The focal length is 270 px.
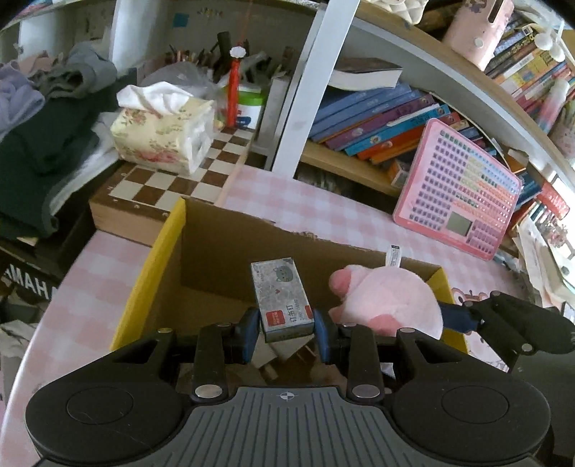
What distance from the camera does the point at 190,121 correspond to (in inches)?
10.85

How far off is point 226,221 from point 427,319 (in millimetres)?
155

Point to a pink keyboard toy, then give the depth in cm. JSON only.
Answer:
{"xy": [463, 190], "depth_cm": 45.3}

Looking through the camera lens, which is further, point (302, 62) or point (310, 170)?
point (310, 170)

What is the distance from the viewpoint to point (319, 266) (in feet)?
0.742

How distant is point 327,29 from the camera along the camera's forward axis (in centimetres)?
28.2

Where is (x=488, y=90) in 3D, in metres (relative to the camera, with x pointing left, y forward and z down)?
(-0.364, 0.322, -0.288)

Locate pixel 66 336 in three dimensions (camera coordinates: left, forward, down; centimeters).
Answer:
(21.7, 18.4, 8.6)

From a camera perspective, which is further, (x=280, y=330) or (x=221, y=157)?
(x=221, y=157)

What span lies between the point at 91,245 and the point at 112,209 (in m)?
0.057

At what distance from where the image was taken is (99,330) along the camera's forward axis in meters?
0.203

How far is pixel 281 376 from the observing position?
23.2 centimetres

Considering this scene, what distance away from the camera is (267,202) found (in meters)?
0.405

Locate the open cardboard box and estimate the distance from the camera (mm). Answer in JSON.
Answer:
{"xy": [169, 247], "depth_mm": 172}

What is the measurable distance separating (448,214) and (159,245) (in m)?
0.519

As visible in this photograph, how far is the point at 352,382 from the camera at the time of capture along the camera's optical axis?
0.210 feet

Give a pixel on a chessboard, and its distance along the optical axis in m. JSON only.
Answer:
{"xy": [173, 182], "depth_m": 0.299}

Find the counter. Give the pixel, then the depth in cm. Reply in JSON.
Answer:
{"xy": [323, 200], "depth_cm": 45.1}

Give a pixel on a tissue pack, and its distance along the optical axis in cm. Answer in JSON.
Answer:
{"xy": [161, 133], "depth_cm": 26.1}

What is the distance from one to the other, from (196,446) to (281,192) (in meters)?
0.410

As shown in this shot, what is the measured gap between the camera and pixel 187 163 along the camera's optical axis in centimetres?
28.9

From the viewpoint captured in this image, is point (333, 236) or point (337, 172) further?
point (337, 172)
